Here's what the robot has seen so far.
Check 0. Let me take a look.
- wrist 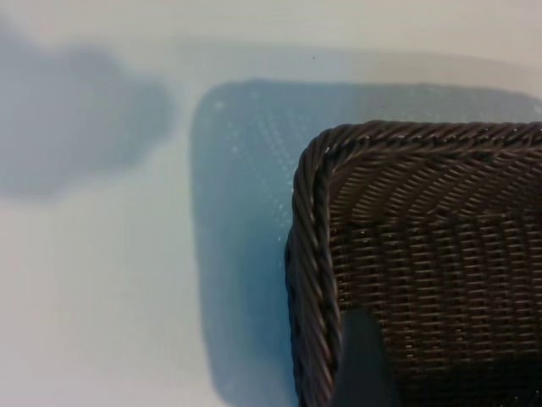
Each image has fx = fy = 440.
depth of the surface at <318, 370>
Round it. 11 cm
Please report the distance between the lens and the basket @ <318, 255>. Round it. 11 cm
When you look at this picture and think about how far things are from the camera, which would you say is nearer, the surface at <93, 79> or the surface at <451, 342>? the surface at <93, 79>
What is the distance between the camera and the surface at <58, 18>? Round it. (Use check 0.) 13 cm
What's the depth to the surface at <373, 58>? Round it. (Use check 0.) 18 cm
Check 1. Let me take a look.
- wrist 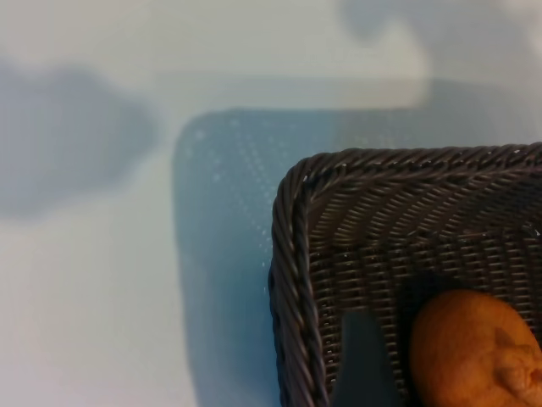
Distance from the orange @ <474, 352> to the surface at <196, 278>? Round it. 9 cm
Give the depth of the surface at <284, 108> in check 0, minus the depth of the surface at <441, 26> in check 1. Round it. -5 cm
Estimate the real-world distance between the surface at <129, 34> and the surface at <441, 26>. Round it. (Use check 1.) 14 cm
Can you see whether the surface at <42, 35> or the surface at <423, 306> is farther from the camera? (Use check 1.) the surface at <423, 306>
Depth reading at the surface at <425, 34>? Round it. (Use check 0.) 19 cm
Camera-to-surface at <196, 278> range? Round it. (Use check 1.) 14 cm
